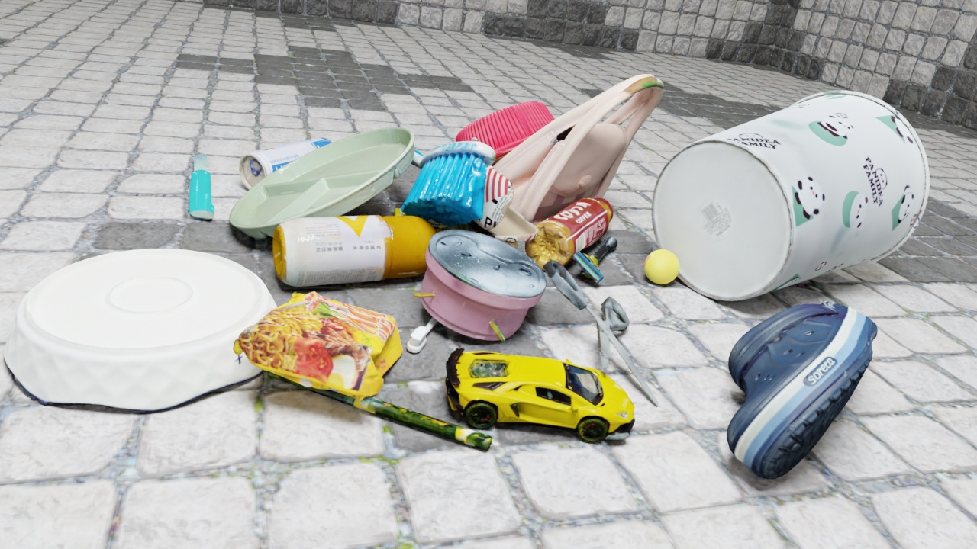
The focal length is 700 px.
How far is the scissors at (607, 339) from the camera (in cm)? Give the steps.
Opposite edges: (548, 262), (656, 405)
Real size across the view ~ 16.6 cm
Size in the image = sqrt((656 - 548)**2 + (405 - 262)**2) = 179 px
Distance from the camera = focal length * real size / size in the image = 700 * 16.6 / 179 = 64.9 cm
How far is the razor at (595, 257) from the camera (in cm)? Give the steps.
Opposite edges: (609, 235), (589, 281)
Real size across the view ~ 6.1 cm
Size in the image = sqrt((609 - 589)**2 + (281 - 235)**2) = 50 px
Distance from the camera = focal length * real size / size in the image = 700 * 6.1 / 50 = 85.4 cm
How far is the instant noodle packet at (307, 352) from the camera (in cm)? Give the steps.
Opposite edges: (247, 327), (388, 371)
Real size across the view ~ 11.7 cm
Size in the image = sqrt((388 - 247)**2 + (371 - 327)**2) = 148 px
Distance from the camera = focal length * real size / size in the image = 700 * 11.7 / 148 = 55.3 cm
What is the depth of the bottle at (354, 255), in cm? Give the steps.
Opposite edges: (272, 244), (435, 232)
Real size across the view ~ 16.8 cm
Size in the image = sqrt((435 - 272)**2 + (244 - 232)**2) = 163 px
Distance from the camera = focal length * real size / size in the image = 700 * 16.8 / 163 = 72.1 cm
